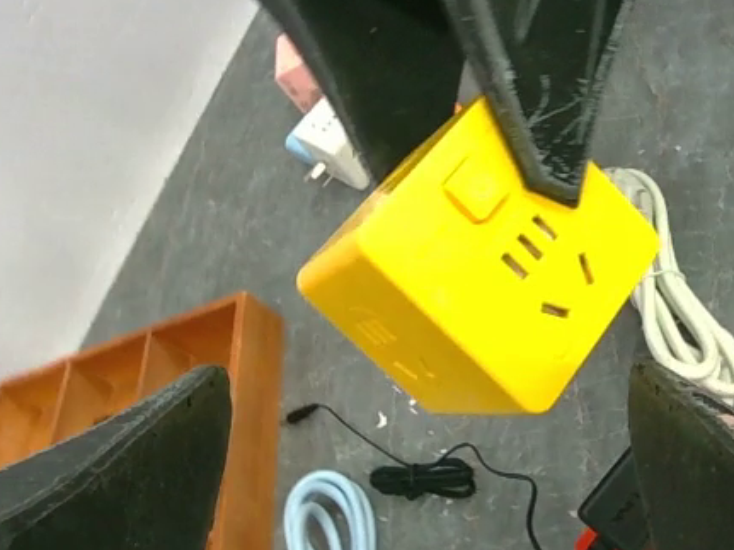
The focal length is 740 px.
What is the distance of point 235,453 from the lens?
18.49 inches

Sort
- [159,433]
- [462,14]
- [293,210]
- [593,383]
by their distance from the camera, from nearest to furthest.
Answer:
[159,433] < [462,14] < [593,383] < [293,210]

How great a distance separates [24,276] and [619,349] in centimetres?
52.9

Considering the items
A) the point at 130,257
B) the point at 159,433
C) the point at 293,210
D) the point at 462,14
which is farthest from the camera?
the point at 130,257

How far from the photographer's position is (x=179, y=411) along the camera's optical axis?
0.123 m

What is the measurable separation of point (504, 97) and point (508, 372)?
0.198ft

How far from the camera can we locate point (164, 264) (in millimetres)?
696

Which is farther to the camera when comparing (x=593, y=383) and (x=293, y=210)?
(x=293, y=210)

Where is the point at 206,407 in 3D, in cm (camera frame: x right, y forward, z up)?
(-2.9, 13.8, -2.4)

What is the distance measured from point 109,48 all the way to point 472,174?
68.1 centimetres

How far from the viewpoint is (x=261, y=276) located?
613 mm

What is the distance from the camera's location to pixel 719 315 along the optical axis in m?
0.390

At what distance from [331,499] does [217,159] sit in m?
0.401

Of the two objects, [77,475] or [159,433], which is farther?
[159,433]

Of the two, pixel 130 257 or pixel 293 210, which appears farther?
pixel 130 257

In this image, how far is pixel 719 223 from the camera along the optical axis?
16.47 inches

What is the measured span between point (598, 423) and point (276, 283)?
293mm

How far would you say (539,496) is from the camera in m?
0.393

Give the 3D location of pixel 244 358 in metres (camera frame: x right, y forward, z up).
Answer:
(-0.082, 0.509, -0.057)

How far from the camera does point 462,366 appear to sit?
166mm

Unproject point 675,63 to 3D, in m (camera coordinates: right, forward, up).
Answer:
(0.216, 0.500, 0.148)

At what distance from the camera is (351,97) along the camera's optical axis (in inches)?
8.58
